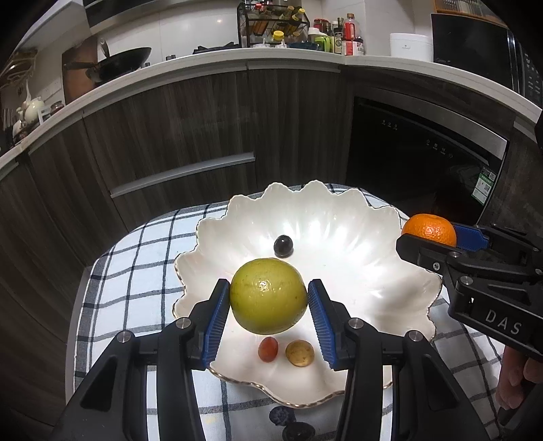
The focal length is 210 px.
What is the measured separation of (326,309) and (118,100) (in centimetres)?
75.6

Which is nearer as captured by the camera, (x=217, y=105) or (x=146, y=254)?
(x=146, y=254)

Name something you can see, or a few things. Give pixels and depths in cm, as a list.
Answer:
- scalloped white ceramic bowl (373, 244): 25.7 cm
- yellow-green round fruit (269, 295): 9.9 cm
- dark grape (283, 246): 27.0 cm

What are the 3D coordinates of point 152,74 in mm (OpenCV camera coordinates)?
(-343, -462, 415)

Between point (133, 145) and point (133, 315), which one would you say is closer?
point (133, 315)

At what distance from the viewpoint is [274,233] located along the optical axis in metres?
0.299

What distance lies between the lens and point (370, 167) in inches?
27.60

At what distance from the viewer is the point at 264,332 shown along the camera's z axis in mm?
106

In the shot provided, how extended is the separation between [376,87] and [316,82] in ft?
0.714

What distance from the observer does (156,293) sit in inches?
9.57

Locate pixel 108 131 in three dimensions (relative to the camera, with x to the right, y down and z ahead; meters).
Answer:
(-0.536, -0.329, 0.482)

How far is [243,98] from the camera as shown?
584 millimetres

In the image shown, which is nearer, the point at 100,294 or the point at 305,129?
the point at 100,294

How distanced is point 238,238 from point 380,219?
0.196 metres

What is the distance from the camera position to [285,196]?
0.994ft

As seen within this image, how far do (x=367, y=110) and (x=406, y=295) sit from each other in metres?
0.670

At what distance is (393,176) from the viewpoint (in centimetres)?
59.9

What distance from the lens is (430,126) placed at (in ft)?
1.244
